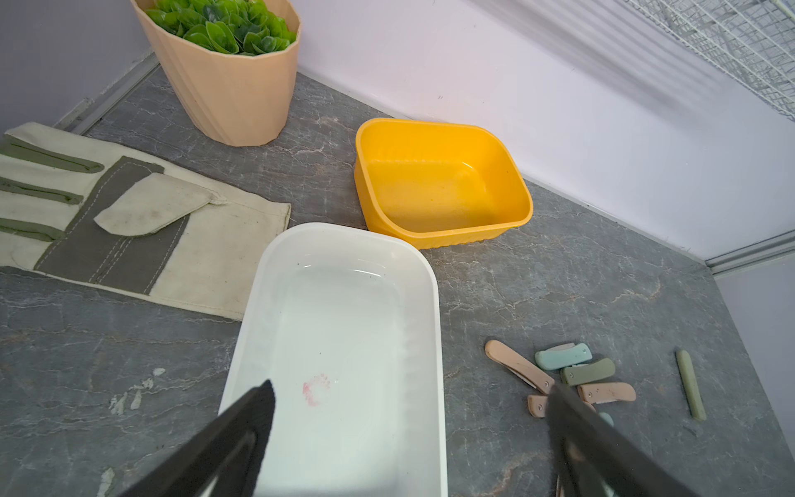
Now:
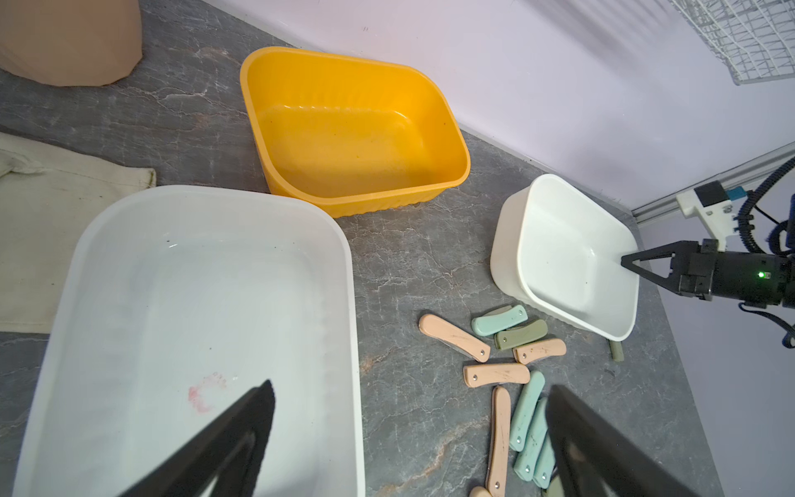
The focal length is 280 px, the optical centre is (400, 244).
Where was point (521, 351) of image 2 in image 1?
[586, 389]
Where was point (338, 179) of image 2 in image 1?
[416, 216]
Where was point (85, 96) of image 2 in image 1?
[249, 153]
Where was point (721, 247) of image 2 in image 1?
out of view
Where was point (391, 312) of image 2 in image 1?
[460, 334]
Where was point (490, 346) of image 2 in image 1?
[555, 379]
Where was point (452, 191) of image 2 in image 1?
[513, 230]
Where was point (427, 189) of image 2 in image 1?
[495, 227]
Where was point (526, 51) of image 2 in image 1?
[582, 110]
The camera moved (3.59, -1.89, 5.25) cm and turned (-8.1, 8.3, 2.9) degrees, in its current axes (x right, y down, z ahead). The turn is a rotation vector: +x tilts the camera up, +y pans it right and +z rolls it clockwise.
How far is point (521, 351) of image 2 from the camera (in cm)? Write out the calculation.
Match in image 1: (586, 389)
Lens distortion: small, but non-square pixels can throw off triangulation
Estimated depth ≈ 36.6 cm
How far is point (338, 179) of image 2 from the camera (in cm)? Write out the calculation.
Match in image 1: (416, 216)
Lens distortion: small
Corrected for the turn = (416, 216) rotated by (8.1, -8.3, -2.9) degrees = (373, 175)
Shift in x = 373 − 338 = 35 px
Pixels from centre = 373 − 400 = -27 px
Depth = (focal length × move right − pixels from centre × move ahead) / shift = (280 × 3.59 − (-27) × 5.25) / 35 = (1005.2 − (-141.75)) / 35 = 1146.95 / 35 = 32.8 cm
